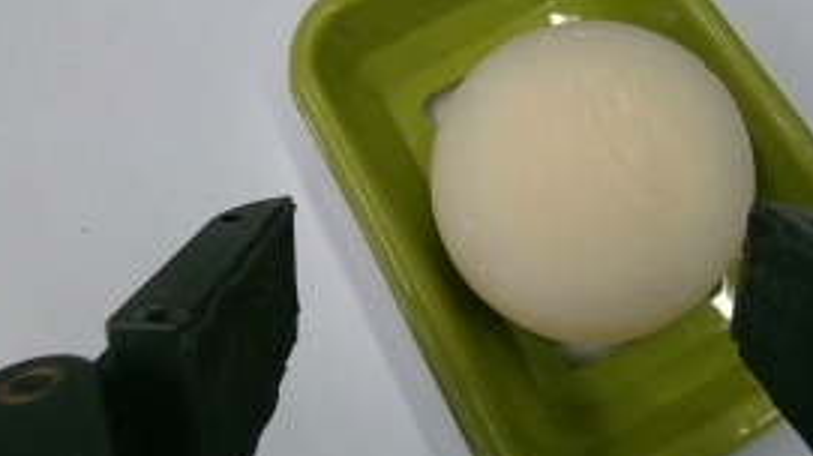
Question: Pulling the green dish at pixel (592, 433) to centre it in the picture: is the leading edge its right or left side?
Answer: left

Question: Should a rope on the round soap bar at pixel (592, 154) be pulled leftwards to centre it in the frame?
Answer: yes

